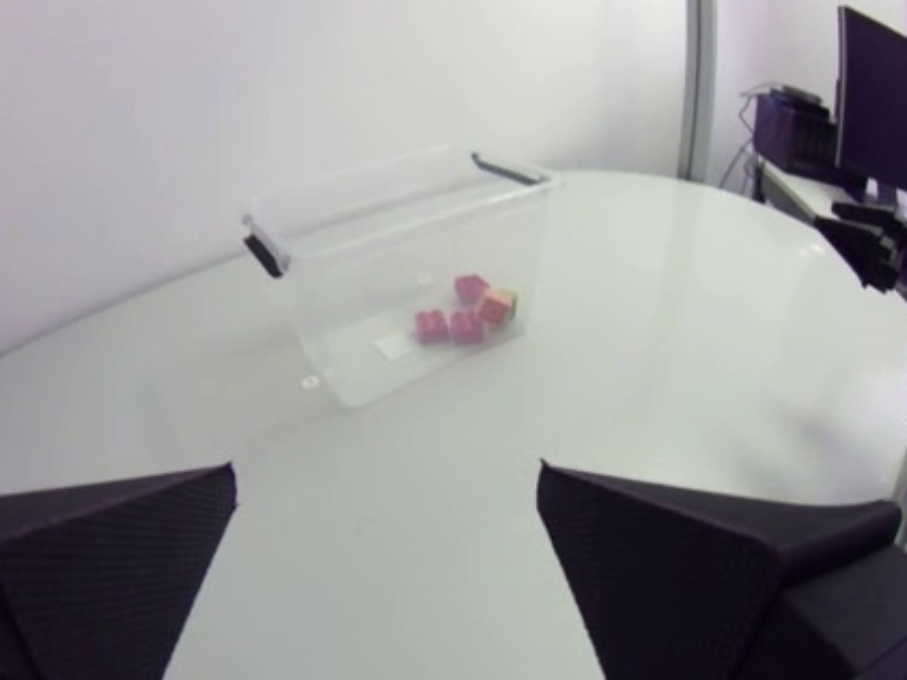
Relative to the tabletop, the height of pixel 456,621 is 0.0in.
